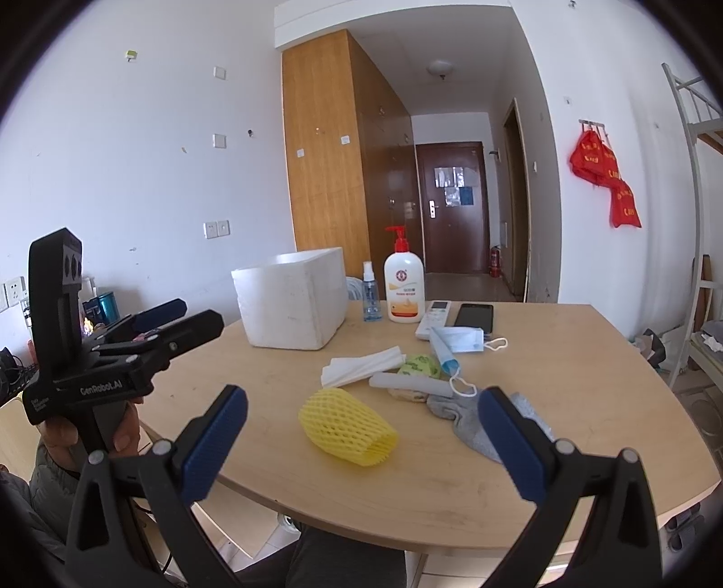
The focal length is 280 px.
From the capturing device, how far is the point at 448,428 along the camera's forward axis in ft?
0.91

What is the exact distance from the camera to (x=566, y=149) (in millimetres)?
1093

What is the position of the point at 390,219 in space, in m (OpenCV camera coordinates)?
(0.255, -0.787, 2.382)

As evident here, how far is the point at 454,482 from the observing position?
206 mm

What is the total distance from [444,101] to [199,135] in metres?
3.27

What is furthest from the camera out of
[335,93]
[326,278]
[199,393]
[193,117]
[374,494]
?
[335,93]

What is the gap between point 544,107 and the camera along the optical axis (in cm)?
109.5

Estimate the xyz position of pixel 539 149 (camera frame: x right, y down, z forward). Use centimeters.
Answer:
(125.5, -111.5, 142.0)

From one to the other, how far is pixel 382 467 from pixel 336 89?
213.9 centimetres

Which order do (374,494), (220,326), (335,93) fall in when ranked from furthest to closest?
(335,93), (374,494), (220,326)

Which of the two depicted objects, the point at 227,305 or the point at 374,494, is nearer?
the point at 374,494

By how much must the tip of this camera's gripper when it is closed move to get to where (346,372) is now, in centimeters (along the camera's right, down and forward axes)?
(-2.2, 5.2, 24.3)

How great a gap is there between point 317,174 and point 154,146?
3.839 feet

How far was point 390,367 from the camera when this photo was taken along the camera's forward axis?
14.27 inches

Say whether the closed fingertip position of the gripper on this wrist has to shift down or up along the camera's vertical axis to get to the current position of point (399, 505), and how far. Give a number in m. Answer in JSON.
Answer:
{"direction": "down", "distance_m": 0.132}

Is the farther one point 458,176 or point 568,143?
point 458,176

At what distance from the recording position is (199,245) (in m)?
1.22

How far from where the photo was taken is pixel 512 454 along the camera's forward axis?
0.07 m

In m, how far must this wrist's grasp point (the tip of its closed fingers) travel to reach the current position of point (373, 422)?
0.14

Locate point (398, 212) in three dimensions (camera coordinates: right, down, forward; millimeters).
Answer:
(364, -955, 2659)

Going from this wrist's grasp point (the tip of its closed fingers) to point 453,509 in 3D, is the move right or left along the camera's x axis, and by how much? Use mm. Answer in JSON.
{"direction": "right", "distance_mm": 75}

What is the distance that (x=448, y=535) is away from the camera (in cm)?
15.4

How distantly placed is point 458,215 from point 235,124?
337.3 centimetres

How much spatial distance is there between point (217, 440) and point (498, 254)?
4.18m

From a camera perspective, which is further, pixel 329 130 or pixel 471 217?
pixel 471 217

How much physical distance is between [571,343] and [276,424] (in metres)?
0.50

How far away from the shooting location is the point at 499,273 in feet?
12.10
